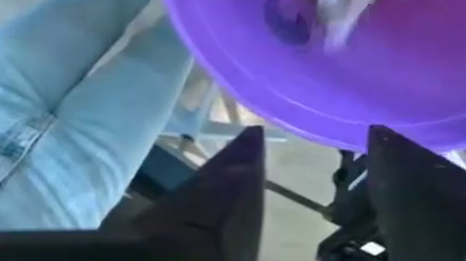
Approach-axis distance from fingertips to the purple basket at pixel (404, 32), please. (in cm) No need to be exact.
Approx. 11 cm
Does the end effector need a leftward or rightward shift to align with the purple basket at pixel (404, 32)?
Right
